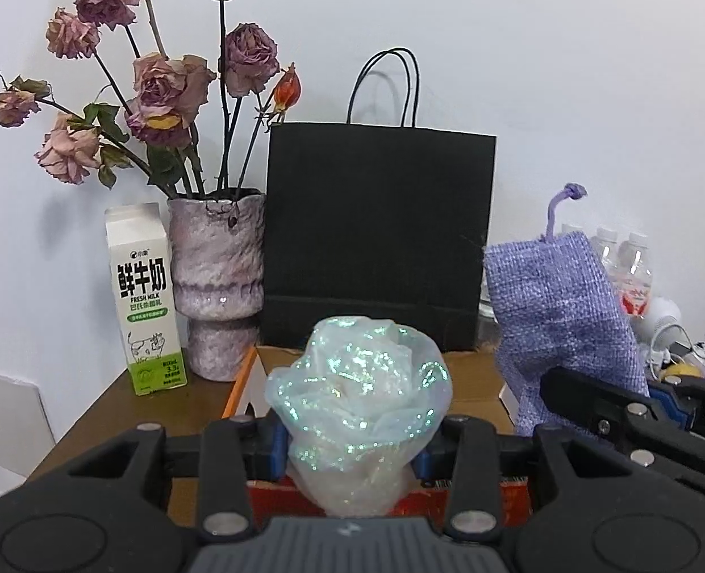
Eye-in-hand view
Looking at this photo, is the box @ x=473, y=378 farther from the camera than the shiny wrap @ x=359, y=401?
Yes.
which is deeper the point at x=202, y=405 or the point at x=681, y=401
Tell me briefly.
Looks like the point at x=202, y=405.
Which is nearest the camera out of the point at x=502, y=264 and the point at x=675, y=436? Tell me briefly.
The point at x=675, y=436, by the look of it.
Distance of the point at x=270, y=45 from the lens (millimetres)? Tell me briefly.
About 352 millimetres.
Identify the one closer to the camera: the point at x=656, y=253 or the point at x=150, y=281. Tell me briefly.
The point at x=150, y=281 is in front.
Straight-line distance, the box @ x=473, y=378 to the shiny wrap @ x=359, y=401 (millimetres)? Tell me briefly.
Best guess: 433 millimetres.
